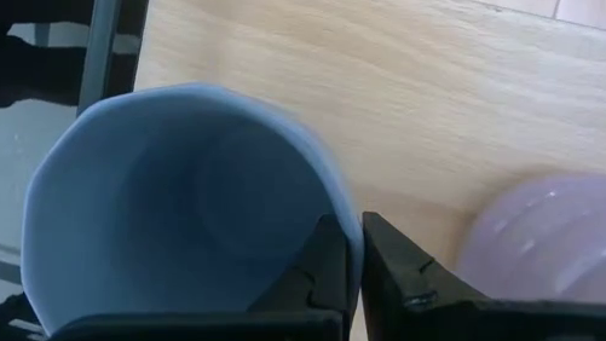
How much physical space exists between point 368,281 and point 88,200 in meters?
0.084

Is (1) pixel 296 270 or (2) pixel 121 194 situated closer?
(1) pixel 296 270

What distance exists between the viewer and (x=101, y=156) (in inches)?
4.37

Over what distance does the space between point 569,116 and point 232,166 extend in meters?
0.144

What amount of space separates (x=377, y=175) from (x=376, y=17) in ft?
0.234

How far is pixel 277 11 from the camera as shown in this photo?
0.178 metres

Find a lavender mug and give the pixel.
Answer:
(576, 244)

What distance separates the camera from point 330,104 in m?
0.182

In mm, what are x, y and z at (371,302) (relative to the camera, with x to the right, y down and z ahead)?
(15, 28, 84)

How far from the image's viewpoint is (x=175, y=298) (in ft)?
0.446

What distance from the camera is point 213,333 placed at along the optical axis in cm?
3.5

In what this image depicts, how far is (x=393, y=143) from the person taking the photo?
0.180 m

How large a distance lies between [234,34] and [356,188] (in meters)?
0.092

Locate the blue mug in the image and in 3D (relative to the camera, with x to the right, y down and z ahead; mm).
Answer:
(177, 208), at (-48, 14, 150)

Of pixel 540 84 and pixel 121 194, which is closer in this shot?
pixel 121 194

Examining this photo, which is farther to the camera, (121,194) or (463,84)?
(463,84)

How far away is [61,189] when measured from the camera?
0.105m

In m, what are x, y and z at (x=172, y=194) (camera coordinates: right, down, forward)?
(-0.049, 0.009, 0.147)

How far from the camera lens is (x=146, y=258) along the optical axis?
13.7cm
